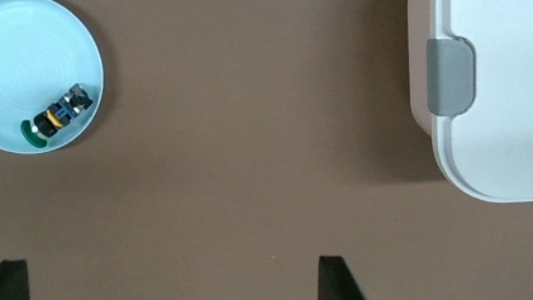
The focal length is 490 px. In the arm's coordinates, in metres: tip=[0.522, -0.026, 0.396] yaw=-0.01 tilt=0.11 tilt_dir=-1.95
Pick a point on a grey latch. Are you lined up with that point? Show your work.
Grey latch: pixel (450, 57)
Where the gripper would land: (212, 68)
Error right in the image ≈ 0.198 m
Error up in the image ≈ 0.031 m
Image right, in the arm's axes = (cos(yaw), sin(yaw)) = (cos(-0.01), sin(-0.01)) = (1.000, -0.010)
Image up, in the arm's axes = (-sin(yaw), cos(yaw)) = (0.010, 1.000)
Move = error right × image right + error up × image up = 0.198 × (1.000, -0.010) + 0.031 × (0.010, 1.000) = (0.198, 0.029) m
Target = tip + move = (0.522, -0.026) + (0.198, 0.029) = (0.720, 0.003) m
Length of the move = √(0.198² + 0.029²) = 0.200 m
Lined up (within 0.02 m)? 0.200 ≥ 0.02, so no
